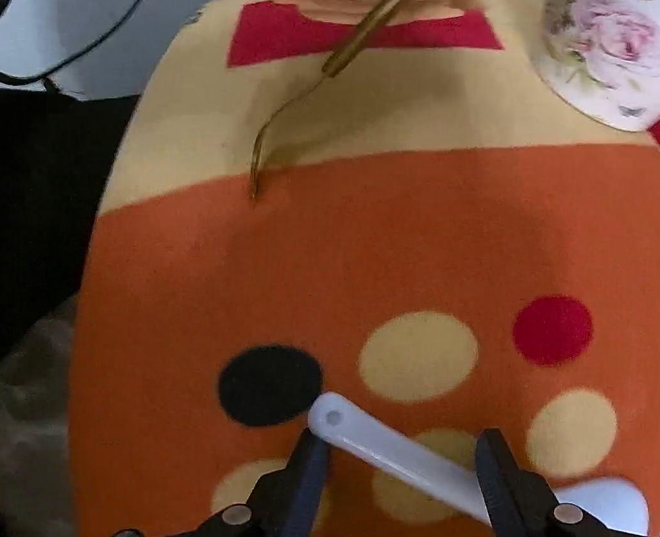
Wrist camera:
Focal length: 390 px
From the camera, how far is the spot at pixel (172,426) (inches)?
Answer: 4.9
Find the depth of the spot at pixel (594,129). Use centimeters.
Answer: 17.1
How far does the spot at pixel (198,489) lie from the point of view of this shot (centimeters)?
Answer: 11.4
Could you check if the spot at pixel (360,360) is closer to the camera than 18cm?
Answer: yes
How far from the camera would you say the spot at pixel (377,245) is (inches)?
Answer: 5.7
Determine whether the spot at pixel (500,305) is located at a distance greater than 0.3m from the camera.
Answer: no
